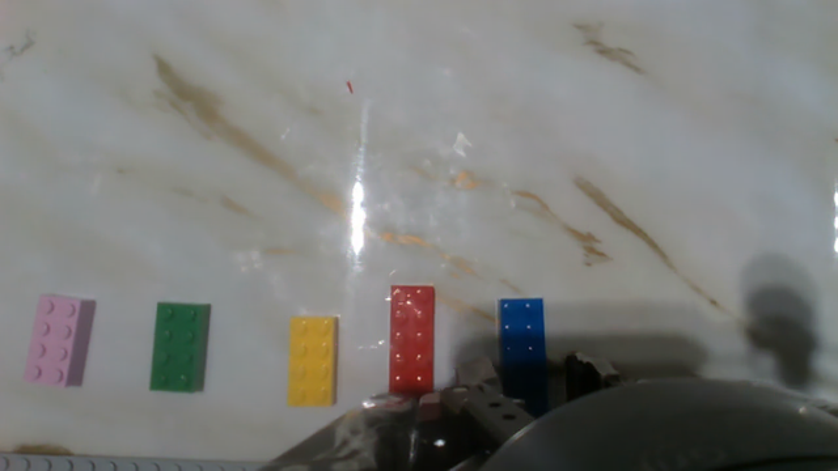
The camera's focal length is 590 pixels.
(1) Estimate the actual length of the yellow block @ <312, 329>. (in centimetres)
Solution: 3.2 centimetres
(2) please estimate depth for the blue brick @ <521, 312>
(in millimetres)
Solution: 221 millimetres
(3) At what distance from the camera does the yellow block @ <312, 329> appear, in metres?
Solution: 0.218 metres
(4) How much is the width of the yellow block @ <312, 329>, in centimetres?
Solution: 1.6 centimetres
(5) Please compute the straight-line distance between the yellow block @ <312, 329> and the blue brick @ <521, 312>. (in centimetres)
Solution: 7.8 centimetres
